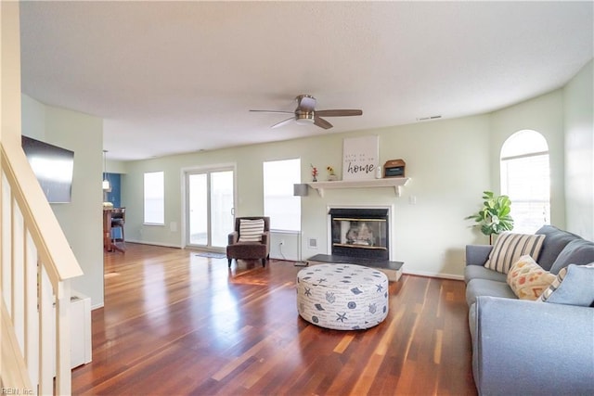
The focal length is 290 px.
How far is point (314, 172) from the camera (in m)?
5.23
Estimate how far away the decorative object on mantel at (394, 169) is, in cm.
450.4
